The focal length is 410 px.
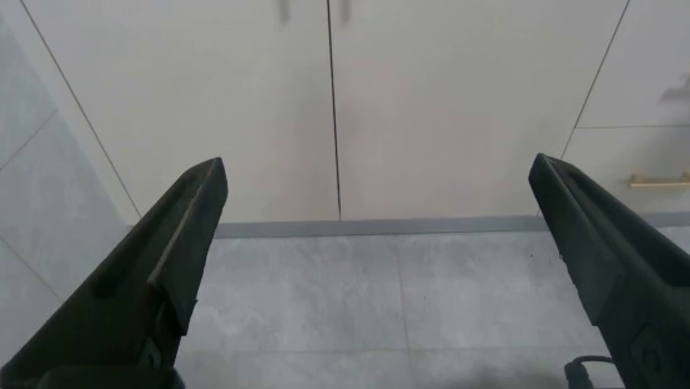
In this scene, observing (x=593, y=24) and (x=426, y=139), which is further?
(x=426, y=139)

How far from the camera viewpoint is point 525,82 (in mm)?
634

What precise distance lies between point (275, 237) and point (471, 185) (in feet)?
1.582

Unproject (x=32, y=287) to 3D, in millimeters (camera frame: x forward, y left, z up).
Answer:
(609, 472, -140)

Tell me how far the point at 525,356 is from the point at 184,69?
0.789 m

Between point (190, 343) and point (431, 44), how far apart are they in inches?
28.19

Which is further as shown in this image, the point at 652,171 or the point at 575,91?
the point at 652,171

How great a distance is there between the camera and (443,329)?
82.0 centimetres

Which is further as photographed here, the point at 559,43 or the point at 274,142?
the point at 274,142

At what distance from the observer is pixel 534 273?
2.934 ft

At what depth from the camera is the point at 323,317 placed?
854 millimetres

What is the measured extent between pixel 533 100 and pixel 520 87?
0.037 m

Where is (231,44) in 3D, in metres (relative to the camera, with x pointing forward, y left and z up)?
(0.586, 0.165, 0.218)

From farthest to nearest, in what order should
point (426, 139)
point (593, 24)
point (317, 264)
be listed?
point (317, 264)
point (426, 139)
point (593, 24)

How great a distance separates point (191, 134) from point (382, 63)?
347mm

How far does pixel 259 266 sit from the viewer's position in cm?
94.8

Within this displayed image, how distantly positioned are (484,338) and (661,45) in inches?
23.05

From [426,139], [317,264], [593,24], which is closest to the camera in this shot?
[593,24]

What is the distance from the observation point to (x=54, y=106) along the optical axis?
651 millimetres

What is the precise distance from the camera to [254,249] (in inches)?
38.56

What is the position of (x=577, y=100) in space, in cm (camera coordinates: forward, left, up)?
(65.7, -38.4, 15.6)

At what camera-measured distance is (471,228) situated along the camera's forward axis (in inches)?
38.55

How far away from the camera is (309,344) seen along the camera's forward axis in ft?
2.668
